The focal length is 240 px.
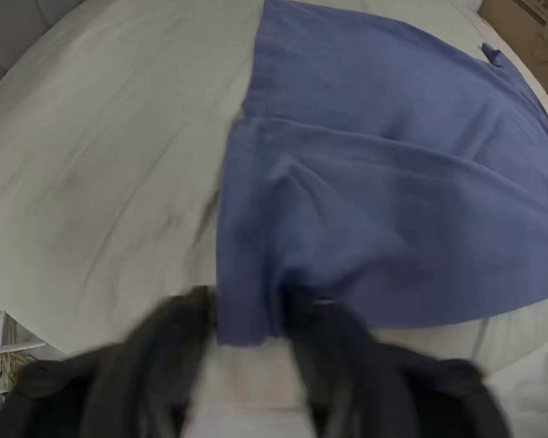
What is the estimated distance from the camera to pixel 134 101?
0.161 metres

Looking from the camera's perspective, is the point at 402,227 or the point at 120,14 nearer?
the point at 402,227

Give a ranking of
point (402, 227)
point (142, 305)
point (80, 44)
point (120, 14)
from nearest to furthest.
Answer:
point (142, 305) → point (402, 227) → point (80, 44) → point (120, 14)

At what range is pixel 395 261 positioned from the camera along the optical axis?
0.161 metres

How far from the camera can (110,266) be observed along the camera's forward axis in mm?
119

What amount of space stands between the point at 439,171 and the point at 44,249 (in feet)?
1.064

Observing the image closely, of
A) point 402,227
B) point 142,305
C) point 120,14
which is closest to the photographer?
point 142,305

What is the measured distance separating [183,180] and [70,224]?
0.295 feet

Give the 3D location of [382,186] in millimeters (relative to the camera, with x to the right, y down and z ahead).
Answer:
(85, -23, 173)

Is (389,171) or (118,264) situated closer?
(118,264)

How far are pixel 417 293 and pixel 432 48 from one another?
31.6cm

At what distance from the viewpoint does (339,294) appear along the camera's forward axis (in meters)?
0.155

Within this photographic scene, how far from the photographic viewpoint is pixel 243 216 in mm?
154

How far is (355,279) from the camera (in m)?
0.157

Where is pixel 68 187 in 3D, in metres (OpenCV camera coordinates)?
(-0.153, -0.019, 0.131)

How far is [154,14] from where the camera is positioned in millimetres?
219

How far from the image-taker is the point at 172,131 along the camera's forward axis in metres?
0.152

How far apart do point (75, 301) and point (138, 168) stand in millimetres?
101

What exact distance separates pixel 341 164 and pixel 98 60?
294 mm

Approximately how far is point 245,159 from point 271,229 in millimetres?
53

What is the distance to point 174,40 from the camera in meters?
0.194

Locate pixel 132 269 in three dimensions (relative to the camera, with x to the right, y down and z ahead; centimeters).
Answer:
(-8.1, 3.1, 12.0)
